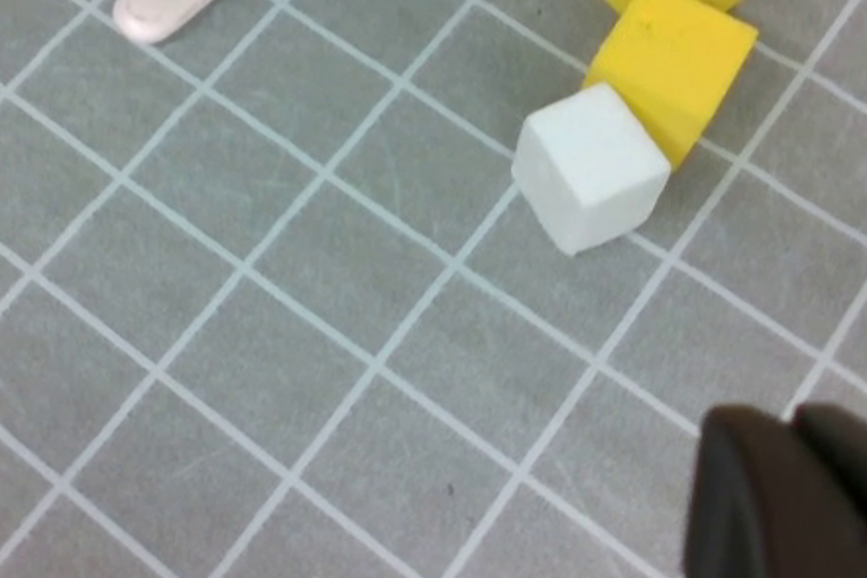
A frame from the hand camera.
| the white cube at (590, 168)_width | 0.041 metres |
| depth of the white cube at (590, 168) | 0.332 metres |
